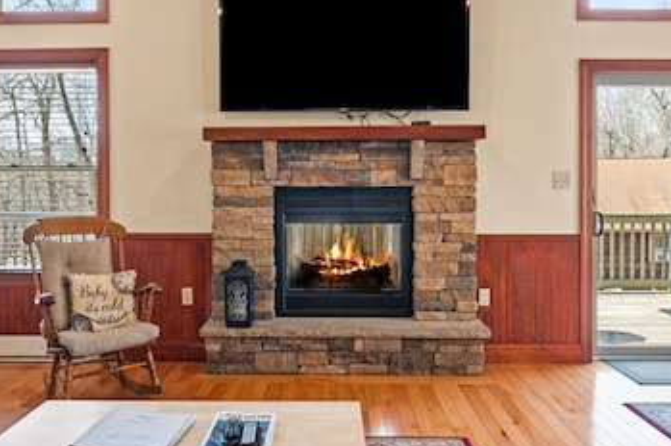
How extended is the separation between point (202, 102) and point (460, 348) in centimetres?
240

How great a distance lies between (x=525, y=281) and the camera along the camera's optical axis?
14.5ft

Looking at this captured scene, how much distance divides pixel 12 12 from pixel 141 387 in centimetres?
279

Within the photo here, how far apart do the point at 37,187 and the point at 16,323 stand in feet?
3.19

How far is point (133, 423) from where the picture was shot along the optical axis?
204cm

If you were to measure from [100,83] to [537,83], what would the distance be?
9.99ft

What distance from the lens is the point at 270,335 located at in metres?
4.03

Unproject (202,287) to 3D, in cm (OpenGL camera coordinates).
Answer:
(-94, -45, -440)

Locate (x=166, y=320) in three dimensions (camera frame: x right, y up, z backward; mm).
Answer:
(-1198, -680, -4422)

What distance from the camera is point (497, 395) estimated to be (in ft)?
12.4

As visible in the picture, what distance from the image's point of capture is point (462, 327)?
4096 millimetres

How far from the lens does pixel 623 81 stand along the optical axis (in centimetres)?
441

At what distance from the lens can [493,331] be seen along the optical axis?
4.43 metres

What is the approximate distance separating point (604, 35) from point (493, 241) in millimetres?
1626

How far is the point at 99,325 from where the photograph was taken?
3651 mm

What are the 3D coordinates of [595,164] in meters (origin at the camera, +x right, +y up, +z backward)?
(1.81, 0.42, -4.41)

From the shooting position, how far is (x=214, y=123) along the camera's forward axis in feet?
14.2

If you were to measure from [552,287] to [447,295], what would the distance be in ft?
2.59
